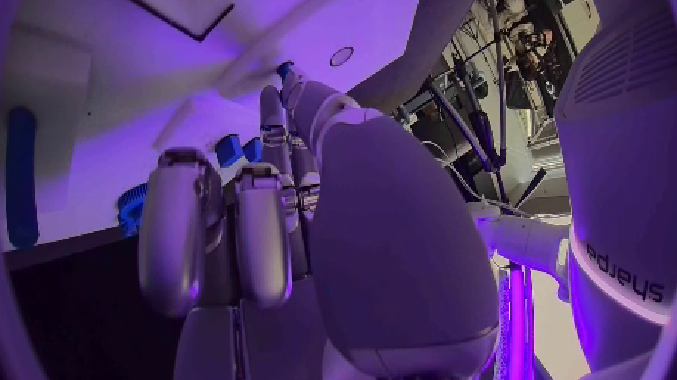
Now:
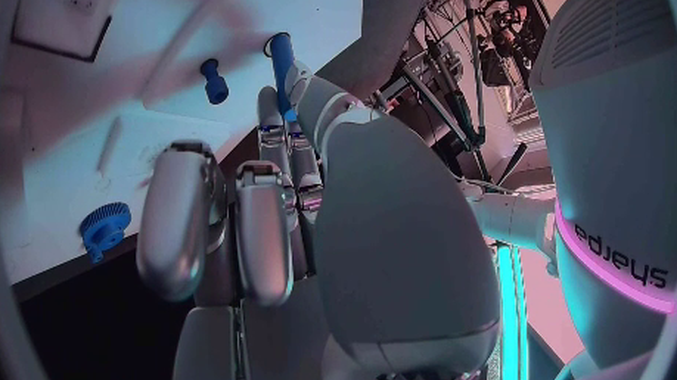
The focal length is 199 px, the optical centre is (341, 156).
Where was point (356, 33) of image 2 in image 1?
[400, 51]
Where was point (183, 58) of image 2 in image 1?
[267, 55]
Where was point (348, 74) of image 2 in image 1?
[384, 87]
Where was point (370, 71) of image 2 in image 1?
[402, 85]
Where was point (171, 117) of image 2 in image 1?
[239, 107]
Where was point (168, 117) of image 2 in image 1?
[236, 106]
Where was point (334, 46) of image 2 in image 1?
[380, 61]
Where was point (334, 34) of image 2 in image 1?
[383, 51]
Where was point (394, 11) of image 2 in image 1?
[434, 33]
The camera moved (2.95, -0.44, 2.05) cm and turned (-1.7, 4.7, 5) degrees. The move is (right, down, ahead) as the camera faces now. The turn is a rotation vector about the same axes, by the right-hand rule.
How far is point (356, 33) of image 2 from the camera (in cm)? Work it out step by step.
Match in image 1: (400, 51)
Lens distortion: too large to triangulate
Depth by eye ≈ 22.0 cm
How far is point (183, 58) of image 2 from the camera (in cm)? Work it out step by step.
Match in image 1: (267, 55)
Lens distortion: too large to triangulate
Depth by eye ≈ 8.5 cm
